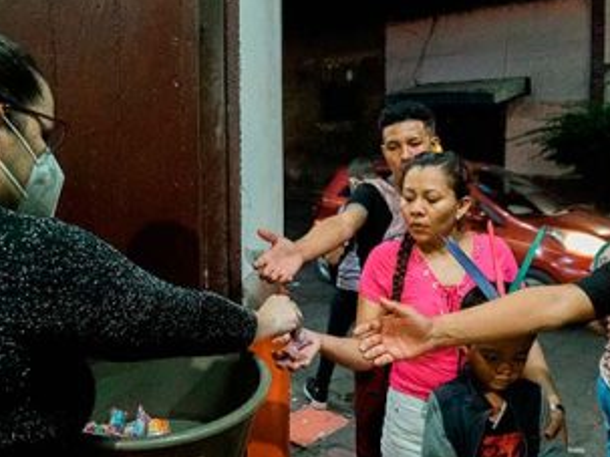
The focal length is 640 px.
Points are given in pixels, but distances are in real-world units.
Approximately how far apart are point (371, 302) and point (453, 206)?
0.56m

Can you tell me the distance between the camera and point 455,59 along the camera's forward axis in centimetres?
1759

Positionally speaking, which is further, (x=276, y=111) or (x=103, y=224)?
(x=276, y=111)

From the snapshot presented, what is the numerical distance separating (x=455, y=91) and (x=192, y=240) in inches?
630

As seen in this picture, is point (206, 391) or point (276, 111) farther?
point (276, 111)

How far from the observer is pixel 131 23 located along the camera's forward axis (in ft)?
7.24

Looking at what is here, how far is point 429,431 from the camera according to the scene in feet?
7.81

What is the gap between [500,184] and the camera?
7.38 meters

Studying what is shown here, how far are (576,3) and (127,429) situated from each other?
1578 cm

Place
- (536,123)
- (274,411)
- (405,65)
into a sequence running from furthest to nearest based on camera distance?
(405,65), (536,123), (274,411)

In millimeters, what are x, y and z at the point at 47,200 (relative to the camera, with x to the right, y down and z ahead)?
(-681, -75, 1668)

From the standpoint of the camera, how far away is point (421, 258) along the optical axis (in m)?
2.84

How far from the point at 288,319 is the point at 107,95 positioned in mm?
1060

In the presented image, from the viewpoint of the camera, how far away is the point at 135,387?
2254mm

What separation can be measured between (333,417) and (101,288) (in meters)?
3.80

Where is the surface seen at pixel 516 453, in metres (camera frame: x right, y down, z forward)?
(0.76, 0.81, 2.34)

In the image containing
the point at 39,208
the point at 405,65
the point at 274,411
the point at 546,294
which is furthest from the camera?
the point at 405,65

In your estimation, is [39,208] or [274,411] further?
[274,411]

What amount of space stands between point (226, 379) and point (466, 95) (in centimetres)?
1579

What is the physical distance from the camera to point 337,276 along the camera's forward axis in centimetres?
466

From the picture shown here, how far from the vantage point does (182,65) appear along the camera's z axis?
2196mm

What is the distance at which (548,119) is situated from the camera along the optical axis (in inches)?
616

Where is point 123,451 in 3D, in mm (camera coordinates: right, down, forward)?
(-454, 558, 1611)
